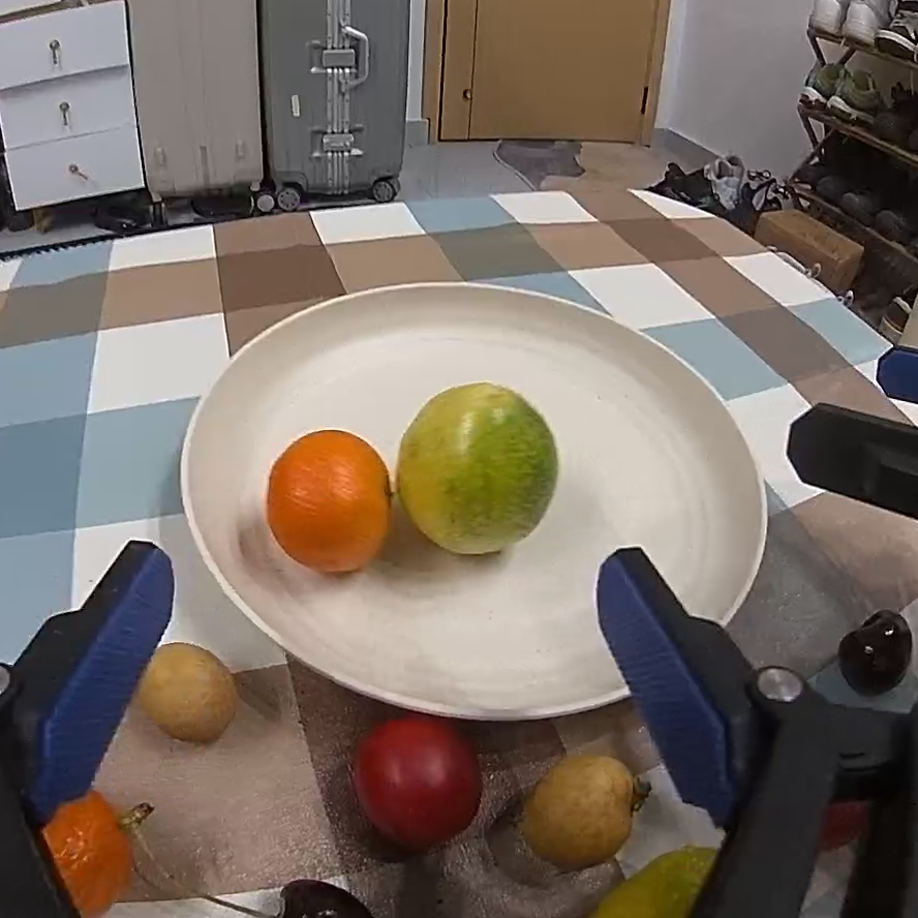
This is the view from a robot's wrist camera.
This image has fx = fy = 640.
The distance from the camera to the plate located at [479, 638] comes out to 8 in.
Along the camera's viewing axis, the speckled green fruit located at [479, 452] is 7 in out.
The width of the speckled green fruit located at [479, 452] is 2 in.
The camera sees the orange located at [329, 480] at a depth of 8 in.
